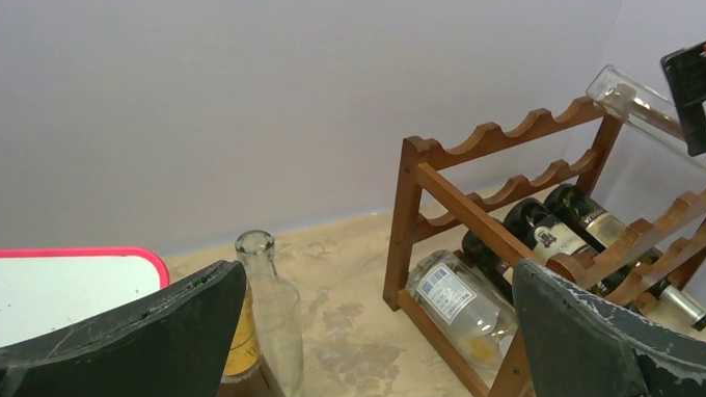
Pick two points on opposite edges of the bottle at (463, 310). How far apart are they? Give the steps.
Actual size ≈ 8.6 cm
Edges: (441, 331), (490, 286)
Size in the image = √((490 − 441)² + (331 − 286)²) = 67 px
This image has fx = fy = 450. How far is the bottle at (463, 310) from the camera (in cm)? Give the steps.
Depth = focal length × actual size ÷ size in the image = 450 × 8.6 ÷ 67 = 57.8 cm
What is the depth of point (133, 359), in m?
0.087
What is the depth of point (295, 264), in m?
0.678
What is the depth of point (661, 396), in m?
0.064
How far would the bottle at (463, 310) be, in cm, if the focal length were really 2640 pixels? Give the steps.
Depth = focal length × actual size ÷ size in the image = 2640 × 8.6 ÷ 67 = 338.9 cm
